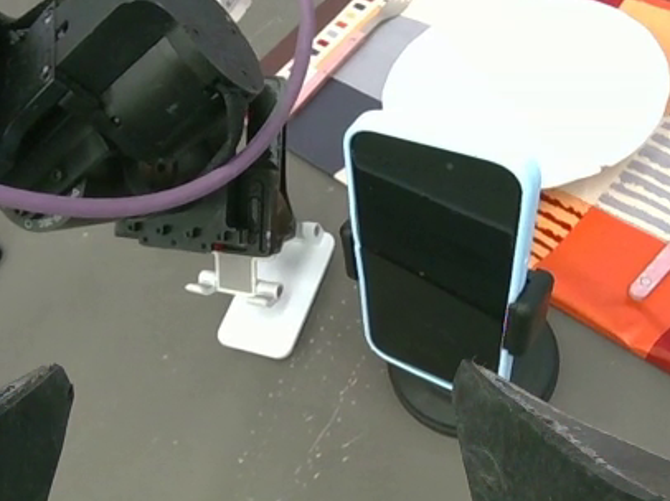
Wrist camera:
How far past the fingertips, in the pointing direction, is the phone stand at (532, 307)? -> roughly 7.8 cm
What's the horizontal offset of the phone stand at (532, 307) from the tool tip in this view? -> right: 10.5 cm
